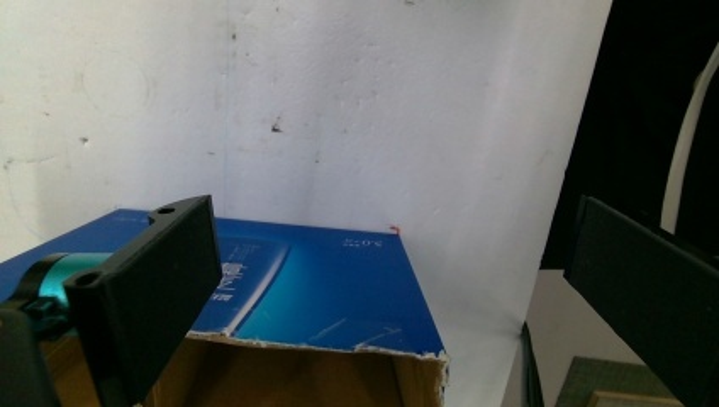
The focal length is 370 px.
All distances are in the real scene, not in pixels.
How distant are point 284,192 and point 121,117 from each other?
14.2 centimetres

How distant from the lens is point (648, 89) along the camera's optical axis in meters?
0.387

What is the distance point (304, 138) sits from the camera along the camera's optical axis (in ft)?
1.005

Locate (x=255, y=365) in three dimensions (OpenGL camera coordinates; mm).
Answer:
(-84, -129, -293)

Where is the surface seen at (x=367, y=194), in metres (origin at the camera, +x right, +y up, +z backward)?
(0.006, 0.008, -0.322)

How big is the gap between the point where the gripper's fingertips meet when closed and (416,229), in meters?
0.225

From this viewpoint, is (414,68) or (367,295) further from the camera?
(414,68)

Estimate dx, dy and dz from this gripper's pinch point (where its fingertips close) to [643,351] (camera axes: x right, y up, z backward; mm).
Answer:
(50, -24, 37)

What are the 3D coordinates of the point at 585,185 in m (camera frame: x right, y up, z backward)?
(0.261, 0.021, -0.422)

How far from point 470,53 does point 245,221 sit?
0.235 metres

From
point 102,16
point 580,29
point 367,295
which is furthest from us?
point 580,29

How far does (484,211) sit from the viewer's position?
33.3cm

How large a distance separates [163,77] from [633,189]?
486mm

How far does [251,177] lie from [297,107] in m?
0.071

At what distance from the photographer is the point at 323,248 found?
0.929 feet

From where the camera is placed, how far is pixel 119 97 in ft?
0.952

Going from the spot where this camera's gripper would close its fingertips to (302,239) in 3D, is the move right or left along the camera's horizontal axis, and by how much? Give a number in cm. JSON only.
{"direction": "left", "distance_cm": 5.5}

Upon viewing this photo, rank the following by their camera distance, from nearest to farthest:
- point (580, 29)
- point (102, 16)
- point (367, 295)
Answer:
point (367, 295) → point (102, 16) → point (580, 29)

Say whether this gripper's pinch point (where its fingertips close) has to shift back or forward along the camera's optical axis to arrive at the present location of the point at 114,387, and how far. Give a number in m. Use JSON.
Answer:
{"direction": "back", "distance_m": 0.053}

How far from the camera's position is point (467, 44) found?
293 mm

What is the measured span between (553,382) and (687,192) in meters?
0.947

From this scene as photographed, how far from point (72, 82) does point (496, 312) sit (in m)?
0.421

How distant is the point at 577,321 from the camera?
104.2 cm

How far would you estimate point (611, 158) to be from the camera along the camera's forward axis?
1.357 feet

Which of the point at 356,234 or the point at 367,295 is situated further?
the point at 356,234

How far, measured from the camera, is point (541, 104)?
309 millimetres
